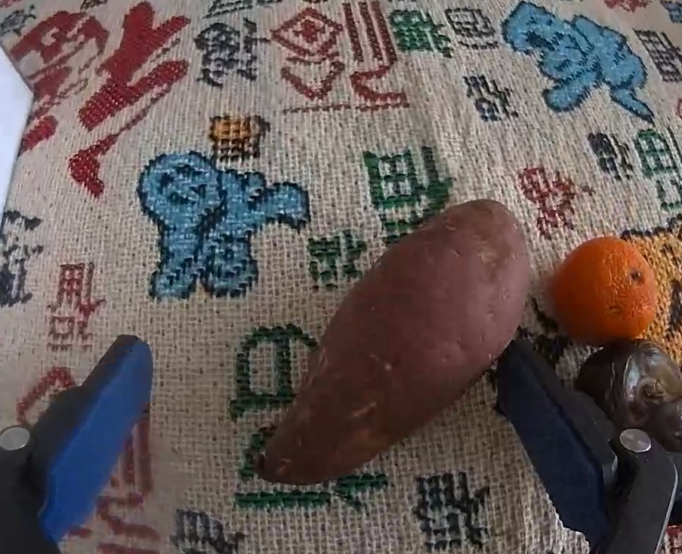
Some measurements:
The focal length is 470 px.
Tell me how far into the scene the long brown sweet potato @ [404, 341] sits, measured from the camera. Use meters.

The depth is 0.100 m.

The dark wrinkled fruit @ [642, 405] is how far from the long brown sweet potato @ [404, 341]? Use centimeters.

Roughly 6.6 cm in a straight line.

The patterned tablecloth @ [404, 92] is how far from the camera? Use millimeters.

Roughly 166 mm from the viewpoint.

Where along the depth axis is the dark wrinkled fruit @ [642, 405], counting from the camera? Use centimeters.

I'd estimate 9.7 cm.

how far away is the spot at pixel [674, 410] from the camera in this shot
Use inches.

I'd estimate 3.8 in.

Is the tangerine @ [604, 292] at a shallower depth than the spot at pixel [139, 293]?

yes

